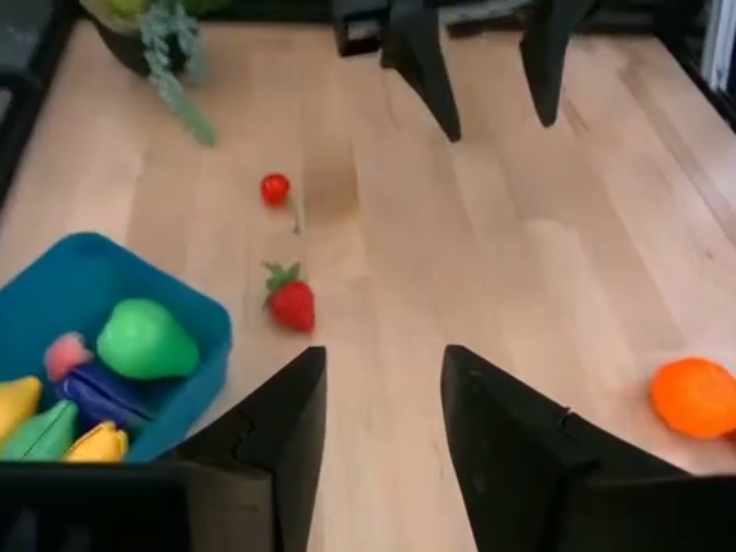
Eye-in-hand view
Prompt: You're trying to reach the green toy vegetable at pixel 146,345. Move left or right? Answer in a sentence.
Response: The lateral correction needed for the green toy vegetable at pixel 146,345 is to the left.

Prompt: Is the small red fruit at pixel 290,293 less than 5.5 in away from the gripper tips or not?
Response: no

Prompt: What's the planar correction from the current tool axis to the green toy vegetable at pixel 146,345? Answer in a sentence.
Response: To center the green toy vegetable at pixel 146,345 on the tool axis, the gripper moves 122 mm to the left and 78 mm down.

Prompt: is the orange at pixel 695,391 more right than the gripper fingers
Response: yes

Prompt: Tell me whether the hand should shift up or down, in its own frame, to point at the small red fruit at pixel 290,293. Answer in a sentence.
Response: For pointing at the small red fruit at pixel 290,293, the required vertical shift in the gripper frame is down.

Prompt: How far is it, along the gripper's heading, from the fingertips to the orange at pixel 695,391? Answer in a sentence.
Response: In the pointing direction, the distance still to close between the jaws and the orange at pixel 695,391 is 172 mm.

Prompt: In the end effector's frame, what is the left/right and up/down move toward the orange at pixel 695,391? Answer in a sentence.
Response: Aligning the claw with the orange at pixel 695,391 in the end effector's frame takes 215 mm to the right and 116 mm down.

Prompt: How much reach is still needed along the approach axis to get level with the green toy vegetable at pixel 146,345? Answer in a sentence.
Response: Only counting the approach direction, the green toy vegetable at pixel 146,345 is forward of the fingertip plane by 161 mm.

